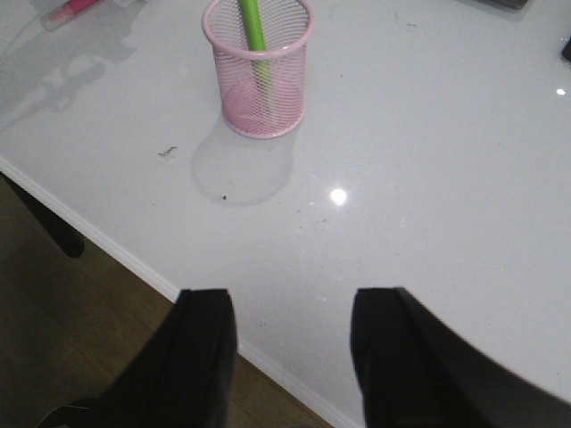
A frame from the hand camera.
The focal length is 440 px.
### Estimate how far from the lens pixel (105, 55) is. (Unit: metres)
0.477 metres

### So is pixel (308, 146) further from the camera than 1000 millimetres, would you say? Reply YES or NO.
NO

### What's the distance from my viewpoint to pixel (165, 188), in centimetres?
38.5 centimetres

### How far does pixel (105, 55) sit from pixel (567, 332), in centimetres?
49.5 centimetres

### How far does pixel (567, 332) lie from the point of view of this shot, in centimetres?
31.7 centimetres

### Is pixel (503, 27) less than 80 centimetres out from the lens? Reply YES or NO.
YES

